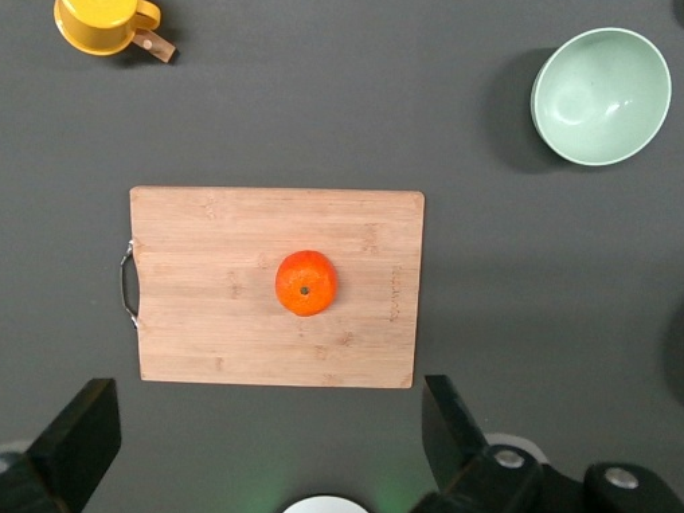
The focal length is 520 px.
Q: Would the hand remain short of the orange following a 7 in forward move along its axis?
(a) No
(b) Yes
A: (b)
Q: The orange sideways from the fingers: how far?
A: right by 0.4 in
